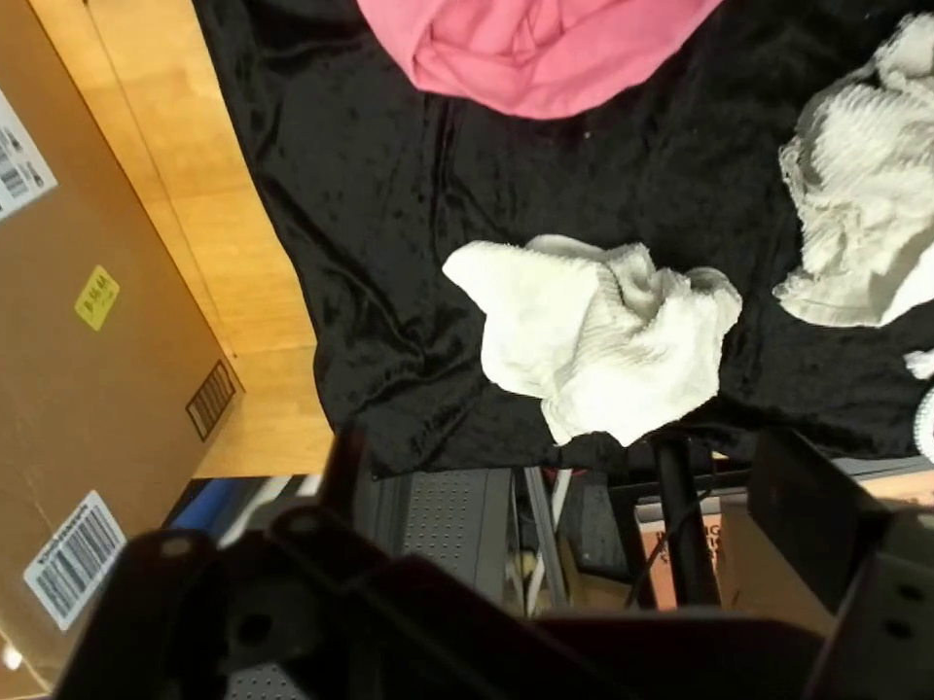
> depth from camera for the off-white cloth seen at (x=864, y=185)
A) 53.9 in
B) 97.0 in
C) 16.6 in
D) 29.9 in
C
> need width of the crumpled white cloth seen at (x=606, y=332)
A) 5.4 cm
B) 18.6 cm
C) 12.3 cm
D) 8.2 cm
B
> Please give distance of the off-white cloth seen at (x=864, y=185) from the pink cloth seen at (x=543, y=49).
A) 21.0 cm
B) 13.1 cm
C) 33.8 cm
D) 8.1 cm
A
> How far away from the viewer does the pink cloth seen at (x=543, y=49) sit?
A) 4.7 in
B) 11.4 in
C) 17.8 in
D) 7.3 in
C
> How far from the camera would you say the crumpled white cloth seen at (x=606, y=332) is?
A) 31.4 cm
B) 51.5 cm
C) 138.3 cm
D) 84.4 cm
B
